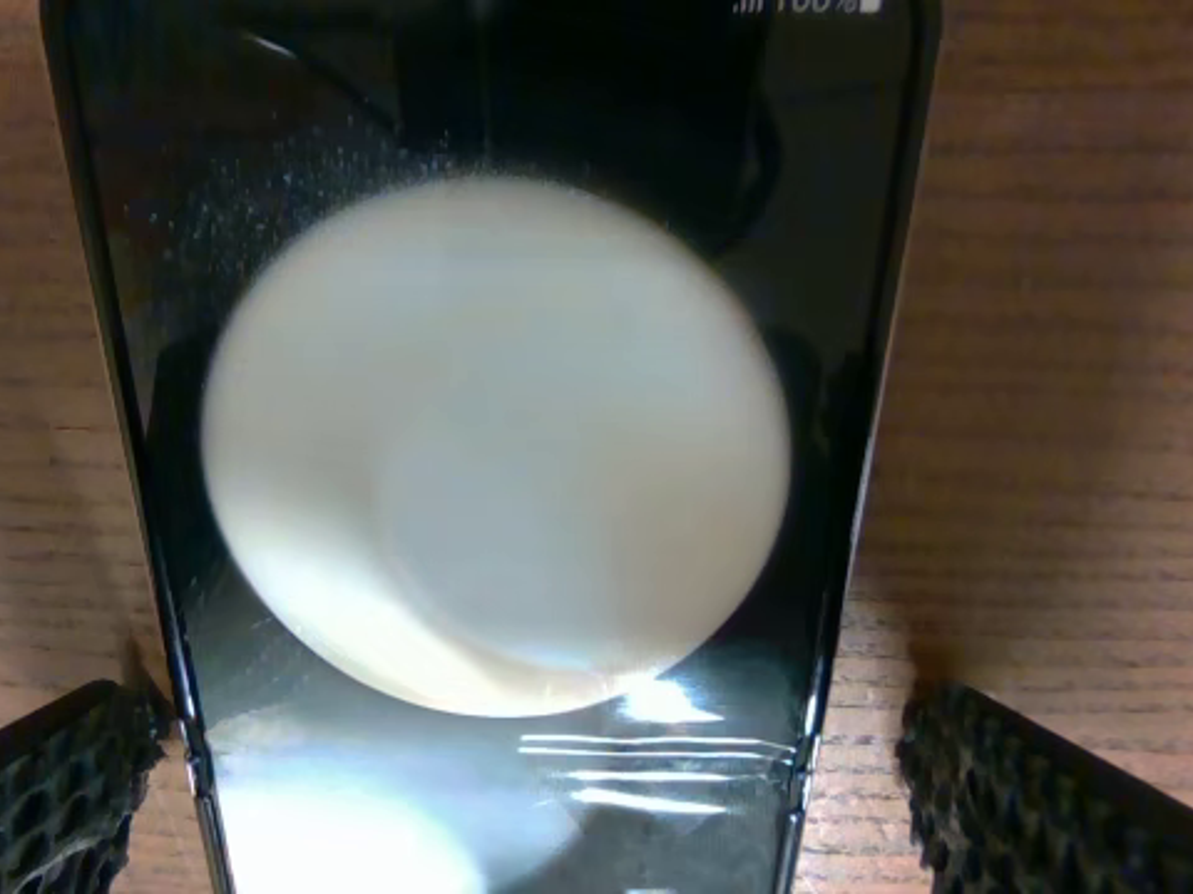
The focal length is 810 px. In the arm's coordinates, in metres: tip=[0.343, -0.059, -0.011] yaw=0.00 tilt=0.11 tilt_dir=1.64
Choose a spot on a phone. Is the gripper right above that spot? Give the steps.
Phone: at (722, 112)
Spot straight below the gripper: (524, 733)
Error right in the image ≈ 0.016 m
Error up in the image ≈ 0.068 m
Image right, in the arm's axes = (cos(yaw), sin(yaw)) = (cos(0.00), sin(0.00)) = (1.000, 0.000)
Image up, in the arm's axes = (-sin(yaw), cos(yaw)) = (0.000, 1.000)
Move = error right × image right + error up × image up = 0.016 × (1.000, 0.000) + 0.068 × (0.000, 1.000) = (0.016, 0.068) m
Goal = tip + move = (0.343, -0.059) + (0.016, 0.068) = (0.359, 0.009) m
Length of the move = √(0.016² + 0.068²) = 0.070 m
Lined up (within 0.02 m)? 0.070 ≥ 0.02, so no
